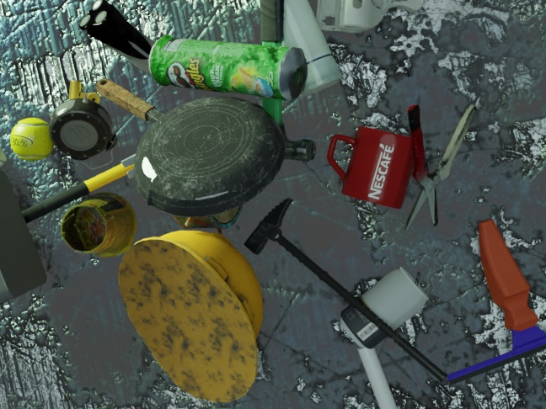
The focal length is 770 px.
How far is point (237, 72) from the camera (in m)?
1.005
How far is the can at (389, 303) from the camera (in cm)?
106.8
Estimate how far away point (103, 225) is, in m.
1.072
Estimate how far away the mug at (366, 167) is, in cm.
106.1
